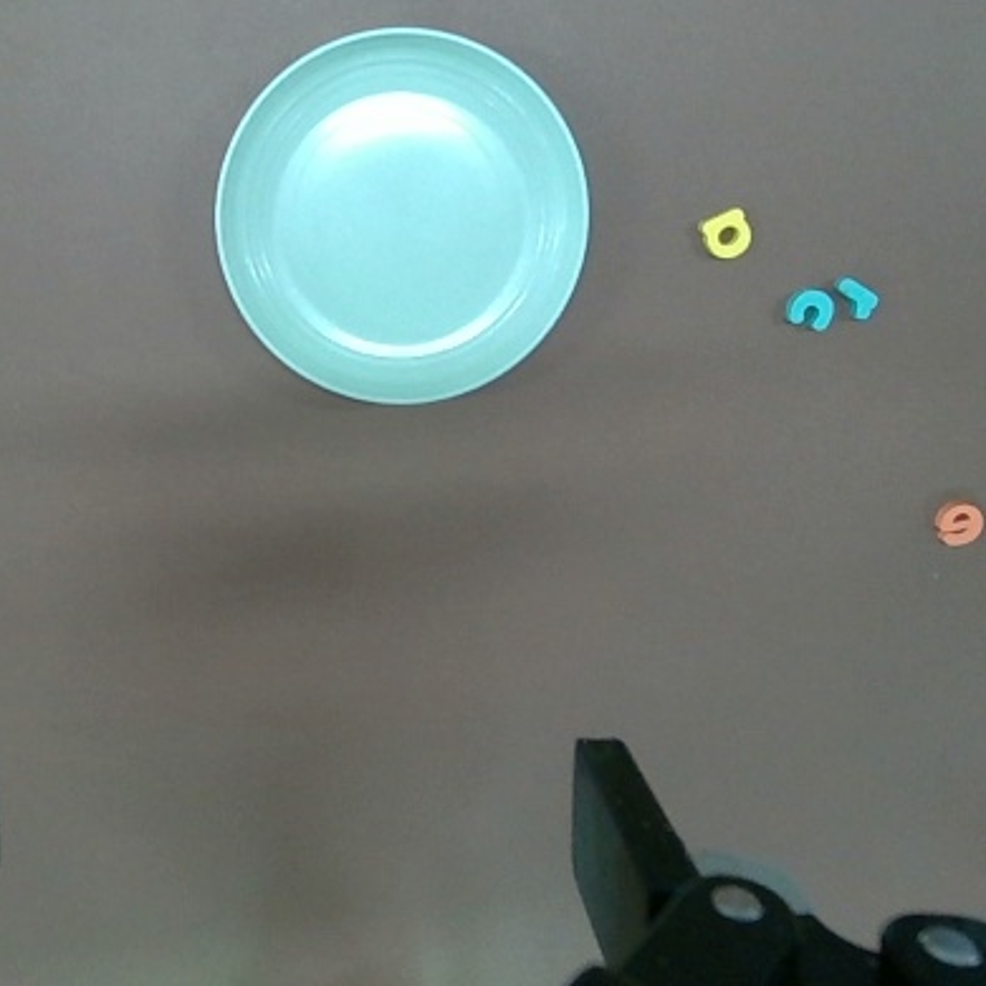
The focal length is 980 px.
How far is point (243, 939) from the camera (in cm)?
63.9
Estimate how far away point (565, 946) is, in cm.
64.4
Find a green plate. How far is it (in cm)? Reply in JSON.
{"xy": [400, 218], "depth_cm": 53.8}
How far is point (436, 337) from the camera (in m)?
0.552
